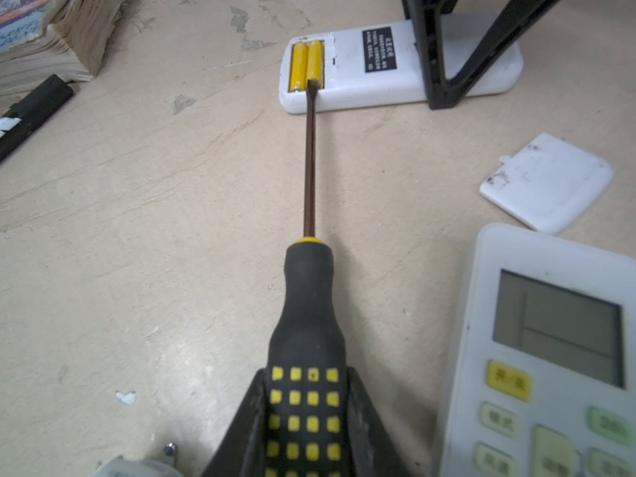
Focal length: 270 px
Estimate the real-world distance between point (220,71) and point (528,153).
Answer: About 19.8 centimetres
Estimate the real-world distance between point (180,381) and point (364,280).
Answer: About 8.8 centimetres
Estimate the real-world distance between point (267,406) and point (4,224).
Answer: About 20.2 centimetres
Depth reading at point (364,280)?
Answer: About 12.1 centimetres
